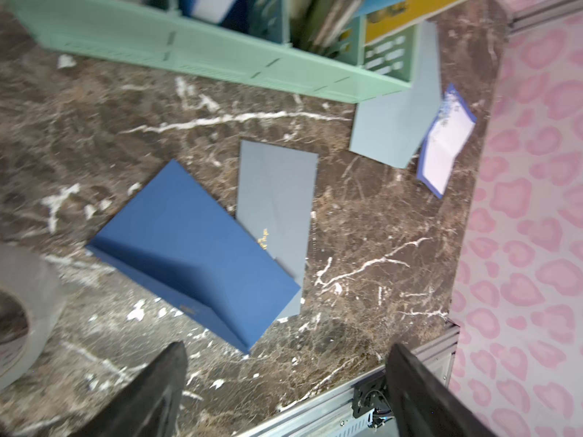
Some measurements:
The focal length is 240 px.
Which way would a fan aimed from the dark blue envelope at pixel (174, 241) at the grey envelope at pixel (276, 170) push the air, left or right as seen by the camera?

Right.

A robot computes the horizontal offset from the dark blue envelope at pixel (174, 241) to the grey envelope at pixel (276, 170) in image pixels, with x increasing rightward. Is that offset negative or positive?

Positive.

